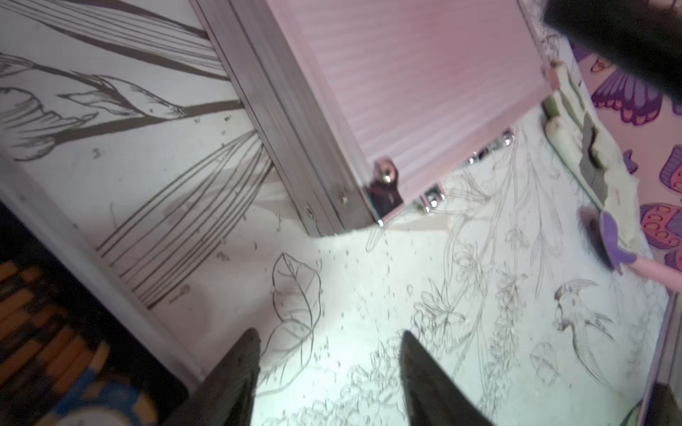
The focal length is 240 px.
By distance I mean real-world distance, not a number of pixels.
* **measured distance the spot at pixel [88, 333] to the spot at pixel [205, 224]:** 2.1 inches
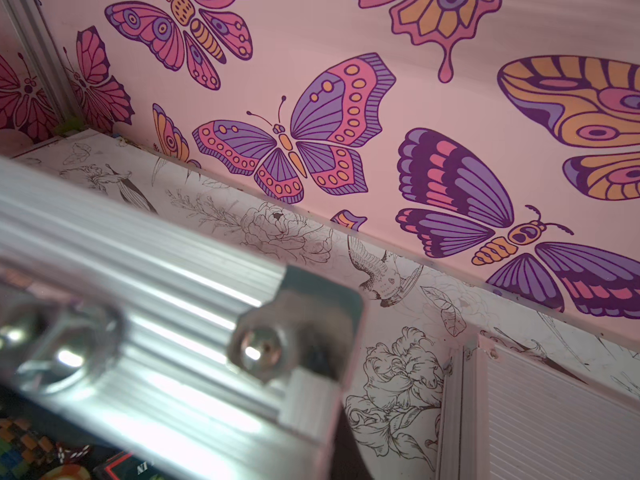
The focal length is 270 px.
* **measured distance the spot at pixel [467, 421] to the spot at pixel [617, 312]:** 12.5 inches
